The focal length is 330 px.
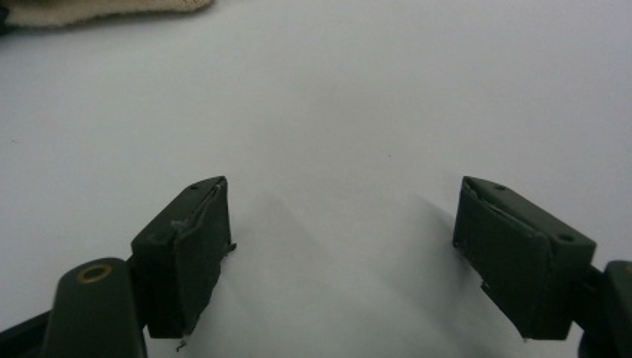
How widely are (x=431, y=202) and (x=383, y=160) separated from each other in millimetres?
23

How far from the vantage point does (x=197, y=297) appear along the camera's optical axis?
0.234ft

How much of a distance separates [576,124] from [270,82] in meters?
0.132

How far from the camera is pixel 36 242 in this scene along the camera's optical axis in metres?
0.106

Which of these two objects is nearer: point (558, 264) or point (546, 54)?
point (558, 264)

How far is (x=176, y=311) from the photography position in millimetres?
65

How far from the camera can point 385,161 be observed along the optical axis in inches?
4.90

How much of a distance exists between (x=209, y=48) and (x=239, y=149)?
0.060 m

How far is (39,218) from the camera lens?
0.361ft

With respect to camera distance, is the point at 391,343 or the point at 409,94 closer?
the point at 391,343

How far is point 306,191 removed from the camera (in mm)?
118

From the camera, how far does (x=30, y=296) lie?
0.098m

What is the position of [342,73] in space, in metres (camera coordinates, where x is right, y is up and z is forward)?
(0.012, 0.047, 0.146)

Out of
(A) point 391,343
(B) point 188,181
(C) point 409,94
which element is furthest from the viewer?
(C) point 409,94

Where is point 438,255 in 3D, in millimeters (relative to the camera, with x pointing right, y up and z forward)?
(41, -26, 108)

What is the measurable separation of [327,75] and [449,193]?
73 millimetres

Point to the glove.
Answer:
(96, 11)

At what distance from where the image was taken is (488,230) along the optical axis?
0.079 meters
